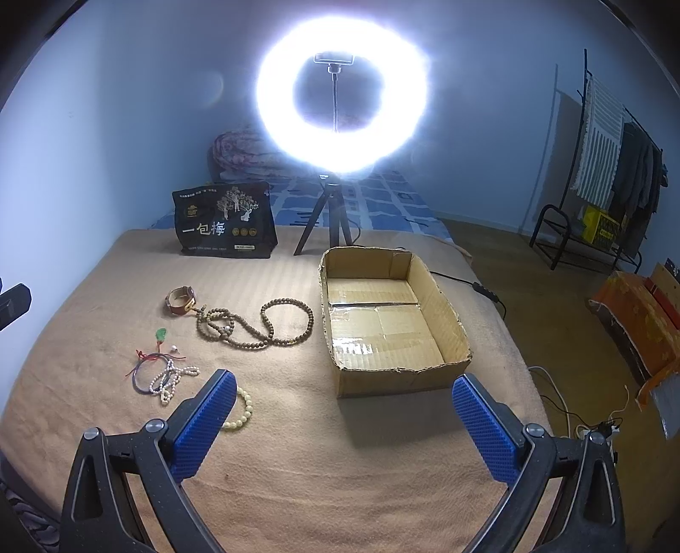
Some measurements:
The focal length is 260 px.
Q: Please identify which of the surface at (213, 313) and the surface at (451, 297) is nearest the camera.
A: The surface at (213, 313)
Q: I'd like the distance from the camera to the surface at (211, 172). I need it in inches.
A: 42.6 in
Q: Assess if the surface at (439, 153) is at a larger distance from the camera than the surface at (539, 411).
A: Yes
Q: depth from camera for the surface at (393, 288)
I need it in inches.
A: 18.7 in
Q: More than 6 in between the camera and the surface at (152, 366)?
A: Yes
